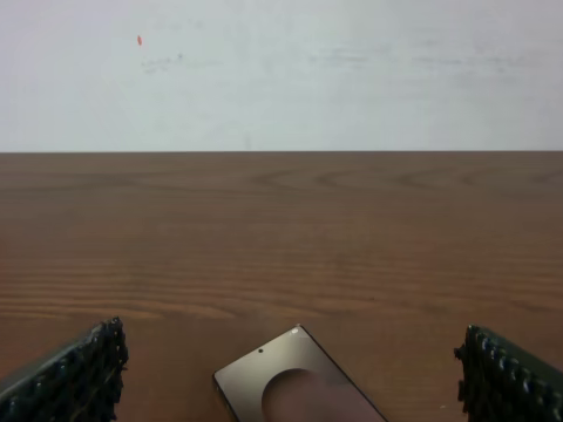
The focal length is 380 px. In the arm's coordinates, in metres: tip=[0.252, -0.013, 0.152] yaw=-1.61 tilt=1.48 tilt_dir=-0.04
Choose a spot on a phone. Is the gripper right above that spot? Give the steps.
Phone: at (284, 385)
Spot straight below the gripper: below the picture
Gap right in the picture ≈ -0.009 m
Gap up in the picture ≈ 0.093 m
Picture right, in the arm's axes = (cos(yaw), sin(yaw)) = (cos(-1.61), sin(-1.61)) = (-0.039, -0.999)
Picture up, in the arm's axes = (-sin(yaw), cos(yaw)) = (0.999, -0.039)
Move = gap right × picture right + gap up × picture up = -0.009 × (-0.039, -0.999) + 0.093 × (0.999, -0.039) = (0.093, 0.005) m
Target = tip + move = (0.252, -0.013) + (0.093, 0.005) = (0.345, -0.008) m
Length of the move = √(0.093² + 0.005²) = 0.093 m
Lined up (within 0.02 m)? 0.093 ≥ 0.02, so no
